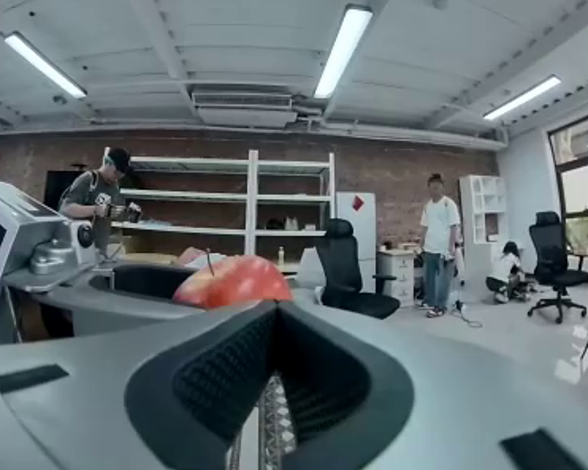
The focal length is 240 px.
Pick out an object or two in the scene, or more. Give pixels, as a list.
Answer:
- apple (233, 279)

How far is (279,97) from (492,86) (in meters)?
2.520

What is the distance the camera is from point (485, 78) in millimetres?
2025

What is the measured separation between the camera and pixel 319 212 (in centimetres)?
313.4

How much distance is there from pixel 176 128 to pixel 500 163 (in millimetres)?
5455

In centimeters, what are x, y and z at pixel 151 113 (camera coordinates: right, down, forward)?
(-212.8, -172.8, 290.3)

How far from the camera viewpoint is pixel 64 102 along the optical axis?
1820 mm

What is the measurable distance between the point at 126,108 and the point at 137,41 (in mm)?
1608

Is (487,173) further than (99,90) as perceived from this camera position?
Yes

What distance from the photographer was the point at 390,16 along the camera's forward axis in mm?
1368

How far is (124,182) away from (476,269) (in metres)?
4.911

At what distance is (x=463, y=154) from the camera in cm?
346.8

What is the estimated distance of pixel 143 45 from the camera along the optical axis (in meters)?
1.587

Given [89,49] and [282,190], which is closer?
[89,49]

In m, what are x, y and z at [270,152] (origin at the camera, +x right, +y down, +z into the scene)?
(-0.323, -1.116, 3.133)

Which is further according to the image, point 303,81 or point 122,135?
point 122,135

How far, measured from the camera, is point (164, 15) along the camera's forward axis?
4.155 feet

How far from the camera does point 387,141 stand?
3311 mm
